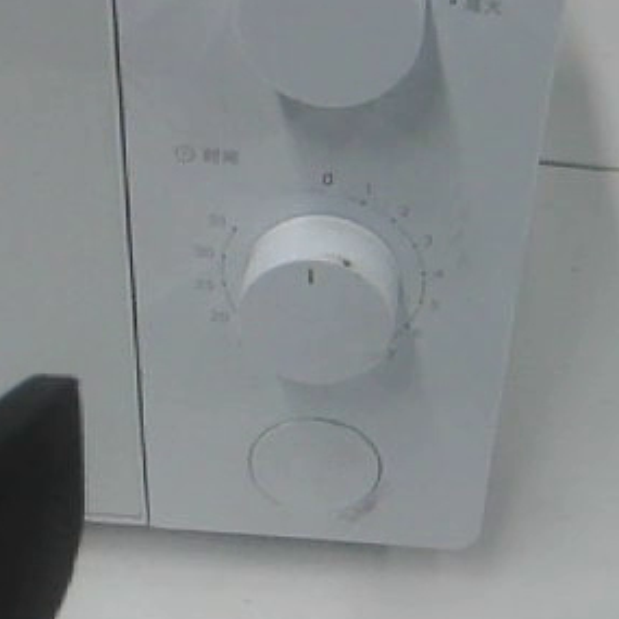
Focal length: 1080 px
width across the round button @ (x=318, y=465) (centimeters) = 3.5
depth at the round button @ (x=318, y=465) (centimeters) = 29.1
